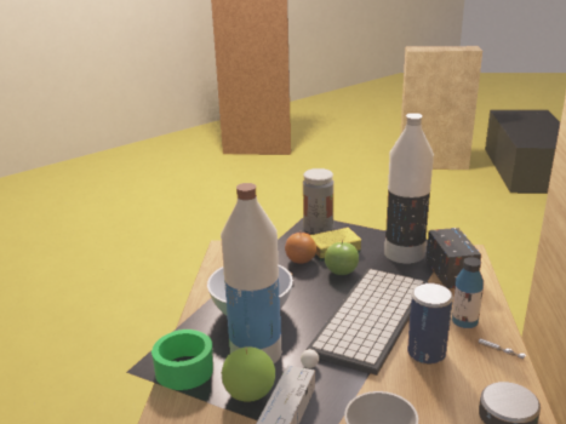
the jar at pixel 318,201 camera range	1.431 m
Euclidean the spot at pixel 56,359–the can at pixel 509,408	1.600 m
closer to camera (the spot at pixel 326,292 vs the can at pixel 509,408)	The can at pixel 509,408
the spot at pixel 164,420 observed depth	0.940 m
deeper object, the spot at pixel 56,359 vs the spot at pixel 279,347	The spot at pixel 56,359
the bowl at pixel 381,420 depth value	0.919 m
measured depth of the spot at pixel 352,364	1.029 m
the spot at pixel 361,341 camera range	1.075 m
